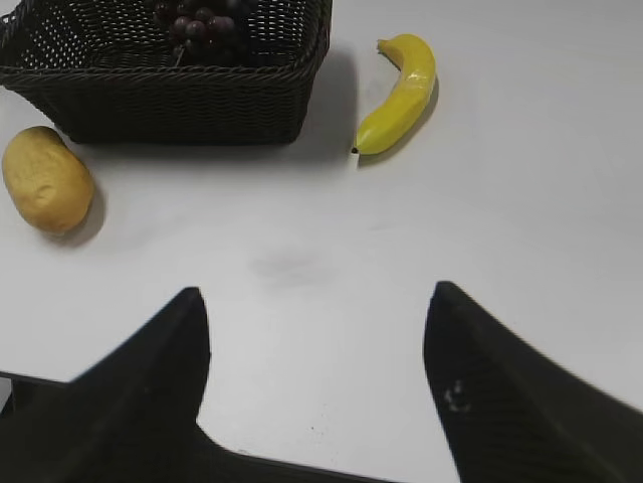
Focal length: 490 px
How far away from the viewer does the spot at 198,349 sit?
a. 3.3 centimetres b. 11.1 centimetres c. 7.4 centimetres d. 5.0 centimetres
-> b
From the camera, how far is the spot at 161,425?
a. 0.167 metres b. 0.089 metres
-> b
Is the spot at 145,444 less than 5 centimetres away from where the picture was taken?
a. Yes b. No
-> b
